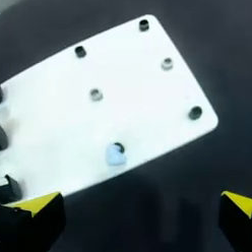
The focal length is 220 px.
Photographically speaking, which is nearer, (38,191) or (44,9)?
(38,191)

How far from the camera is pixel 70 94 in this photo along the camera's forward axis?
8.88 inches

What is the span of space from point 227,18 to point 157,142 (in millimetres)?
191

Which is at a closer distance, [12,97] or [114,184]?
[114,184]

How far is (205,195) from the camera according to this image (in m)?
0.182

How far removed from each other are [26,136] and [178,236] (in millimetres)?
184

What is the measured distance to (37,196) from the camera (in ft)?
0.655

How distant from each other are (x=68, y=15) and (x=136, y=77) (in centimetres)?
15.1

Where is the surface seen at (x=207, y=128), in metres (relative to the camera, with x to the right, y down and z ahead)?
(0.078, 0.003, 0.195)

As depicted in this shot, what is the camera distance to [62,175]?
0.665ft

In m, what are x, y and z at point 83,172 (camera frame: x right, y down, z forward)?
(-0.041, 0.044, 0.201)

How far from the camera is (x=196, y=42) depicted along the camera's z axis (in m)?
0.230

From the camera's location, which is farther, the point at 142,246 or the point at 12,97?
the point at 12,97

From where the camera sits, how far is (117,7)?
0.263 meters

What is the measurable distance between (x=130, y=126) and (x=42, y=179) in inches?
4.15

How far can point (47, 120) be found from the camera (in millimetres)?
221

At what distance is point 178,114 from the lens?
203mm
